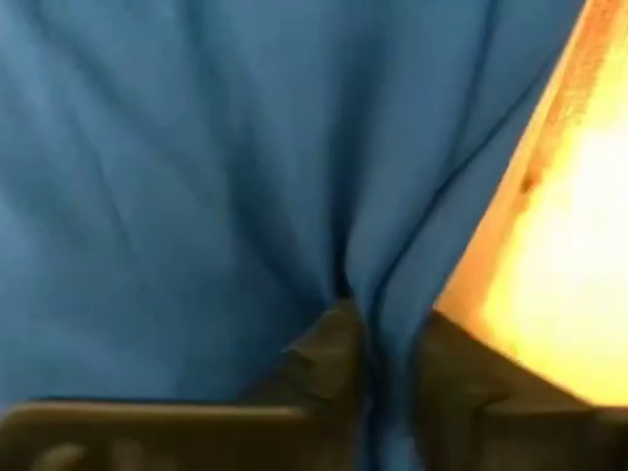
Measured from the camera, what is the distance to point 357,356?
0.265 ft

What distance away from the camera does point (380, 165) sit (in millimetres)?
94

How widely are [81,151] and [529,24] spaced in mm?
118

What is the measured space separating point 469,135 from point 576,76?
26mm

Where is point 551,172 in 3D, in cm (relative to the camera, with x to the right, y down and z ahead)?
(5.0, -1.3, 8.8)

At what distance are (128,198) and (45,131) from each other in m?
0.035

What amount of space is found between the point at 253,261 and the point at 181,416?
7.7 centimetres

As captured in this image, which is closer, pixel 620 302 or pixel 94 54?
pixel 620 302

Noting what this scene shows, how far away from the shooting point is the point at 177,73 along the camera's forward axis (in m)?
0.111

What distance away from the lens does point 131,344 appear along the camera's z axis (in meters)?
0.123

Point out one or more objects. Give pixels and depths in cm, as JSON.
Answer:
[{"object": "blue cloth", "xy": [376, 326], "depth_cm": 9.3}]

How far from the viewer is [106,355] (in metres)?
0.125

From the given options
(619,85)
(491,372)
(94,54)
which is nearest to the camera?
(491,372)

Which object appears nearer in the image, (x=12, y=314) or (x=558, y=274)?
(x=558, y=274)

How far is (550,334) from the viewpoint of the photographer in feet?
0.283

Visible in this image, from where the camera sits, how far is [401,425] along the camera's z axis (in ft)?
0.304

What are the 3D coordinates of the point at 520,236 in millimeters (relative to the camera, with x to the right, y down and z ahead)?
(44, 0, 89)

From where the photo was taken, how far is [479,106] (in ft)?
0.287
